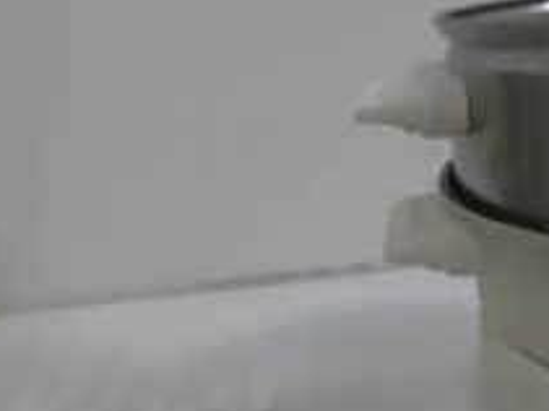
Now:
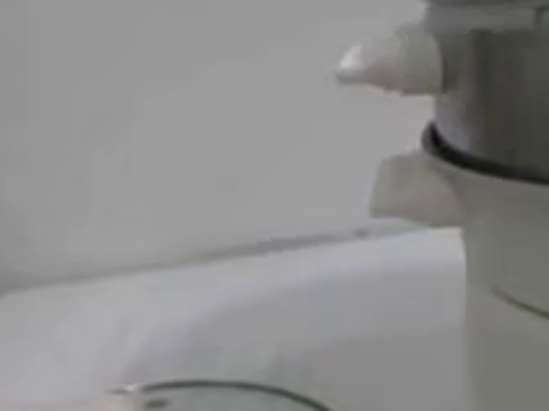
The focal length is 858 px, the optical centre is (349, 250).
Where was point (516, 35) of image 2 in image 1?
[545, 80]
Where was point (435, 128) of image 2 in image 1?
[454, 171]
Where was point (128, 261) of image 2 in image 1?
[120, 289]
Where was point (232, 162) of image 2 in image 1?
[231, 191]
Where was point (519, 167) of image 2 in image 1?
out of view
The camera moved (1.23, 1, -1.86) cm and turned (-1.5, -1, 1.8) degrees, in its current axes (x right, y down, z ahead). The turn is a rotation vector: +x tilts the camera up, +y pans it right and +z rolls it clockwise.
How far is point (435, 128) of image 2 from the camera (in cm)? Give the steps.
Match in image 1: (454, 171)
Lens distortion: small
Corrected for the turn = (454, 171) rotated by (1.5, 1, -1.8) degrees = (467, 145)
Shift in x = 467 - 435 = 32 px
Pixels from centre = 467 - 349 = 118 px
Depth = (focal length × move right - pixels from centre × move ahead) / shift = (858 × 1.23 - 118 × (-1.86)) / 32 = (1055.34 - (-219.48)) / 32 = 1274.82 / 32 = 39.8 cm
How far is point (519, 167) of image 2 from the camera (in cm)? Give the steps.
Match in image 1: out of view, so can't triangulate
Estimated depth ≈ 31.9 cm
